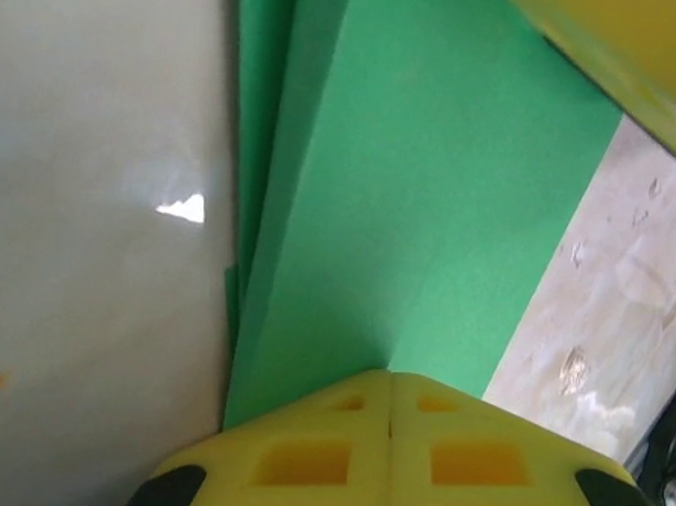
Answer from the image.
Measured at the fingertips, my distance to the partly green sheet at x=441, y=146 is 4.3 centimeters.
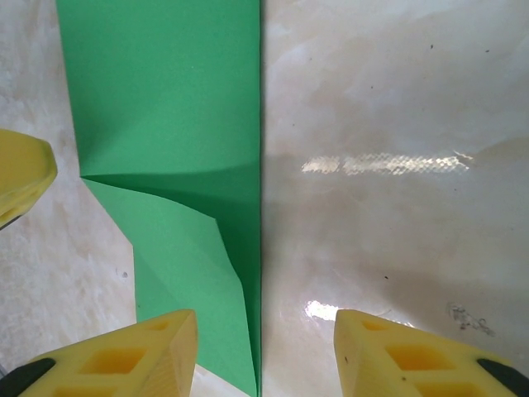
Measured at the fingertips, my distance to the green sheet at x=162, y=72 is 11.6 centimeters.
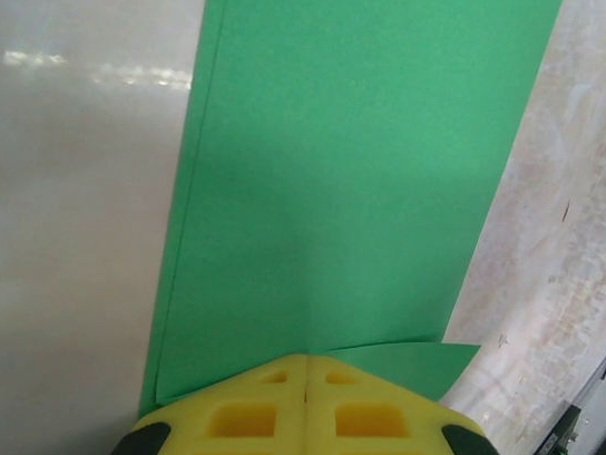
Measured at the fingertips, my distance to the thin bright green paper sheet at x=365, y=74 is 6.2 centimeters.
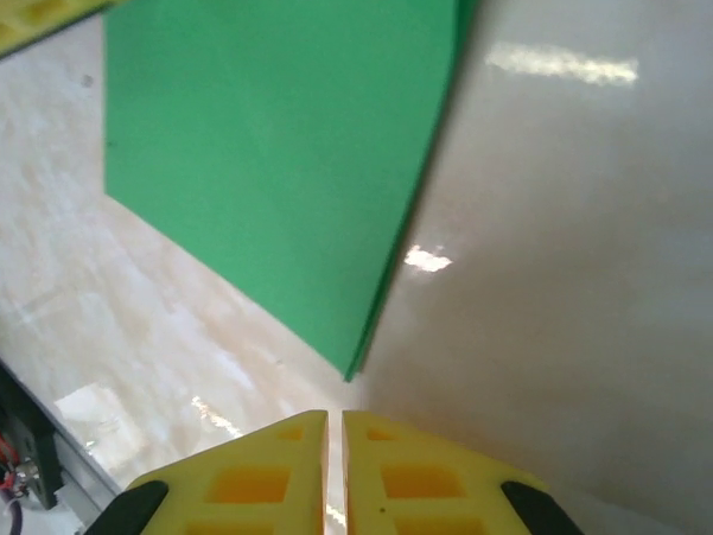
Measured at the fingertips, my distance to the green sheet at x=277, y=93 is 6.7 centimeters.
